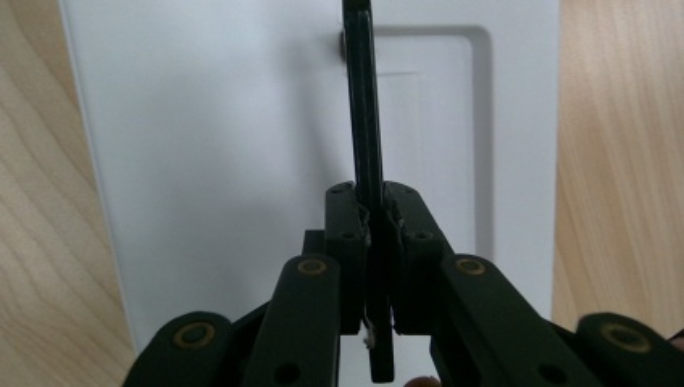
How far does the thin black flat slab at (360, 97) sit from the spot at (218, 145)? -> 0.076 metres
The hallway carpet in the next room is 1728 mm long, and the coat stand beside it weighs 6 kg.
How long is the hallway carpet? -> The hallway carpet is 1728 mm long.
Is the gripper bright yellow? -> No, it's black.
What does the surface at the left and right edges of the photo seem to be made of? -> Light-coloured wood
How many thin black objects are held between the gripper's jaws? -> The gripper is holding one thin black object.
